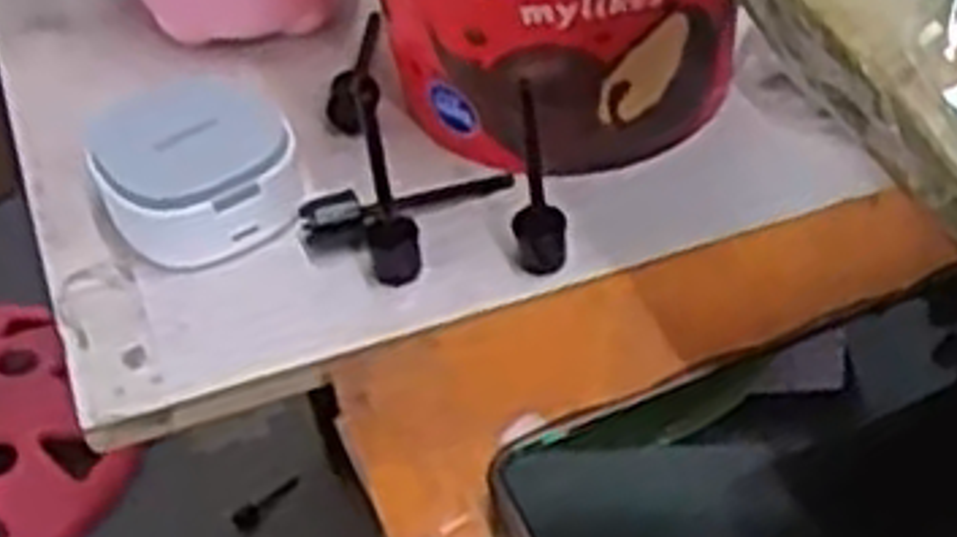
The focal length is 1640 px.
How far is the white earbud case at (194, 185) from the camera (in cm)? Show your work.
Edge pixels: (85, 167), (298, 167)
Actual size: about 6.3 cm
Size in pixels = 298 - 85 = 213 px
Distance from the camera = focal length * actual size / size in pixels = 1640 * 6.3 / 213 = 48.5 cm
